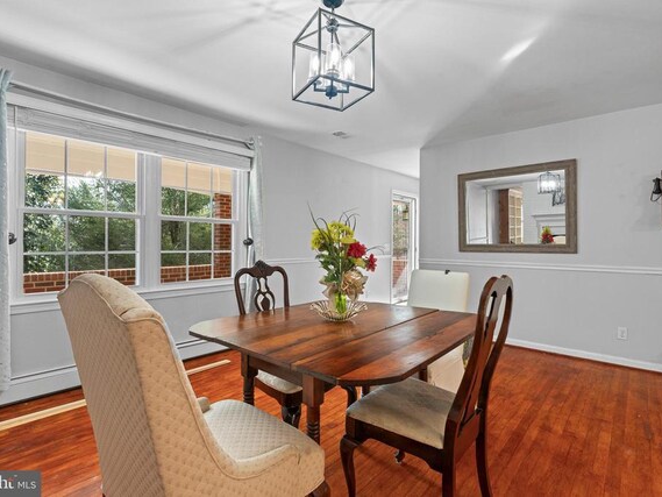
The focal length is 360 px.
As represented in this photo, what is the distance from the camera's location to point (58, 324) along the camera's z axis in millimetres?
2754

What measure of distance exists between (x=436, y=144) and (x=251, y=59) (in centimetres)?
279

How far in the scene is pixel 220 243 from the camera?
3890 mm

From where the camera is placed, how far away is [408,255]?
691cm

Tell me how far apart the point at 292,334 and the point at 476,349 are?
795 millimetres

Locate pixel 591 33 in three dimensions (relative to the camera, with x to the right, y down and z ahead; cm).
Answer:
(153, -126, 213)

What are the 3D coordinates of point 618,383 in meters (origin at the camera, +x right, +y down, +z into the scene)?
(2.35, 1.10, 2.97)

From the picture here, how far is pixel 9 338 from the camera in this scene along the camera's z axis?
8.10ft

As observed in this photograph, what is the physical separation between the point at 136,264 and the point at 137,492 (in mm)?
2695

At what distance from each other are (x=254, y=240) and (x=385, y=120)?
184 centimetres

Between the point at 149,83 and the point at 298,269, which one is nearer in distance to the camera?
the point at 149,83

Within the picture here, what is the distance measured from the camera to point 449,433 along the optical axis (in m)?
1.27

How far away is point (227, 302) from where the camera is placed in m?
3.84

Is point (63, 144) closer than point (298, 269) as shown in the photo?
Yes

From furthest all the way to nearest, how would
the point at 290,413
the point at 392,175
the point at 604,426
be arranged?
the point at 392,175, the point at 604,426, the point at 290,413

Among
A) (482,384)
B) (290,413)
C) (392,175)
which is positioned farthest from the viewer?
(392,175)

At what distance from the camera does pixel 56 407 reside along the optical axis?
2.51 metres

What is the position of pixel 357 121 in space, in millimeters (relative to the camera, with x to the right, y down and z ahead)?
(276, -1309, 3766)

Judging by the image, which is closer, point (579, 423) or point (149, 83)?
point (579, 423)

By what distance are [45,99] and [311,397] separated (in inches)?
113

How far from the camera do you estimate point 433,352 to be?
1.42 metres

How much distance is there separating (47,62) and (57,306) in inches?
68.7

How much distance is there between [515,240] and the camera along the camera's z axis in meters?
3.98
